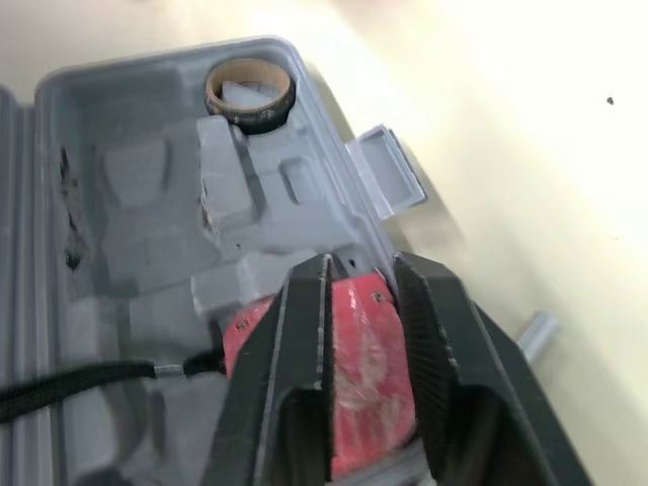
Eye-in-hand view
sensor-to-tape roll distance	179 millimeters
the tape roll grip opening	41 millimeters
